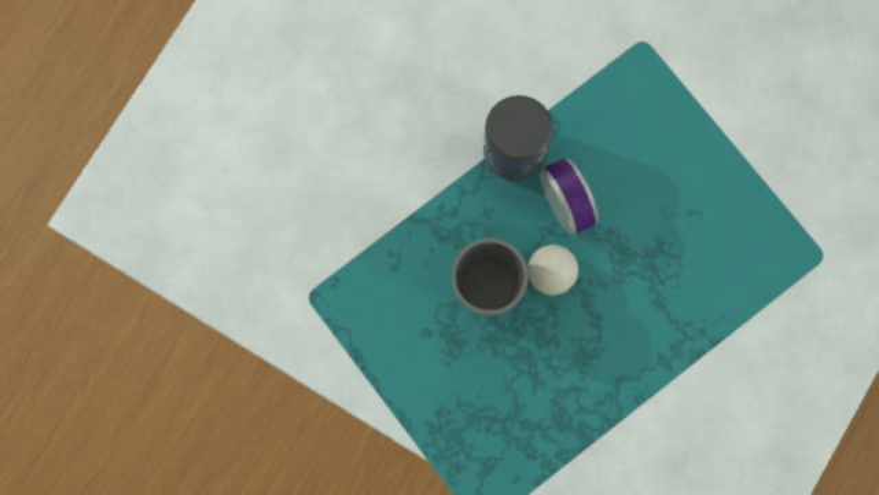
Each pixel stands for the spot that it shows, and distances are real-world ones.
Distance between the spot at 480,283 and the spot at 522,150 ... 7 inches
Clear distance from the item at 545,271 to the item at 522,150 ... 3 inches
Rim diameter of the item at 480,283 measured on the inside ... 3 inches
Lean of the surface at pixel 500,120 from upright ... 90 deg
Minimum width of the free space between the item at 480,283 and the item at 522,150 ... 3 inches
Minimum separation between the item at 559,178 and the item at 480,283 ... 3 inches
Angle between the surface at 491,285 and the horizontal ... 0 deg
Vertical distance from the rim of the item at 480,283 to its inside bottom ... 4 inches
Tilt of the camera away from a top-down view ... 8 deg
